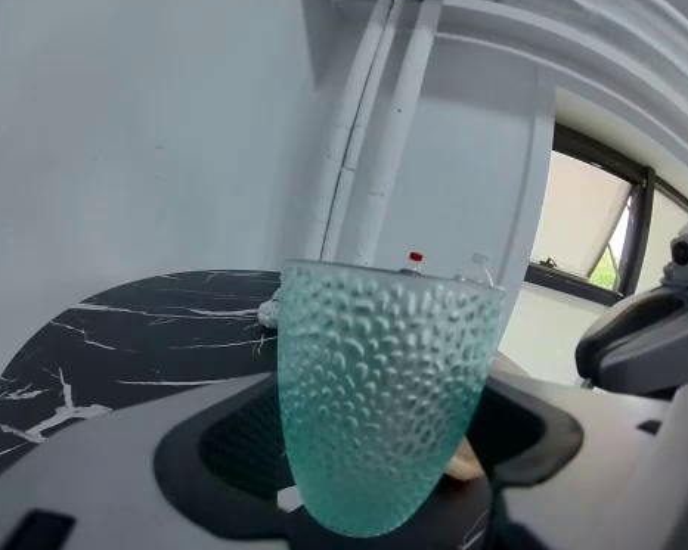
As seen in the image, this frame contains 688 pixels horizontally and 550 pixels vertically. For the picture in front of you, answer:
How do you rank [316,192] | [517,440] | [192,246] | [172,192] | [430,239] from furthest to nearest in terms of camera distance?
[430,239] > [316,192] > [192,246] > [172,192] > [517,440]

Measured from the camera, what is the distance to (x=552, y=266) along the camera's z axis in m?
1.094

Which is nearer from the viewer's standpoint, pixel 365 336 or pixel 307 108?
pixel 365 336

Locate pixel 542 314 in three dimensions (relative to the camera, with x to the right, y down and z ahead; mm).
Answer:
(1122, 244, 976)

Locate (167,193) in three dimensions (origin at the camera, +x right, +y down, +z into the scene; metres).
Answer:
(-0.490, -0.215, 0.515)

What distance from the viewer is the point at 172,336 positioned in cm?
26.6

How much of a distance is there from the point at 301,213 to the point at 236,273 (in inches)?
19.45

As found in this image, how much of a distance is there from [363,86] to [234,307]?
2.706 feet

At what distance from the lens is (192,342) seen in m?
0.270

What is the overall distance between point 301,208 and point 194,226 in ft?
1.518

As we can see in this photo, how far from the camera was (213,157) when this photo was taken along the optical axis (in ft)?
1.989

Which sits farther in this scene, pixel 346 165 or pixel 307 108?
pixel 307 108

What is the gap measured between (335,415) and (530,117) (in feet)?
3.917

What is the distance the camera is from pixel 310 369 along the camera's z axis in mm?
64

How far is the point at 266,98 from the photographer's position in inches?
26.78

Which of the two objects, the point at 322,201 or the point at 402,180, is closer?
the point at 322,201

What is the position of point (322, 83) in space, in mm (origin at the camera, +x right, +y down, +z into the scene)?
(-127, -928, 874)

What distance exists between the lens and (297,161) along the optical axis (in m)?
0.960

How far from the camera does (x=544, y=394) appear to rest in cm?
4.5

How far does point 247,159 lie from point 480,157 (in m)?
0.910

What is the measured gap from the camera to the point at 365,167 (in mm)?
711

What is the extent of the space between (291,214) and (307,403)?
3.320 feet

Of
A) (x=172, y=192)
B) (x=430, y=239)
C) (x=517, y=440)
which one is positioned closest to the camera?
(x=517, y=440)
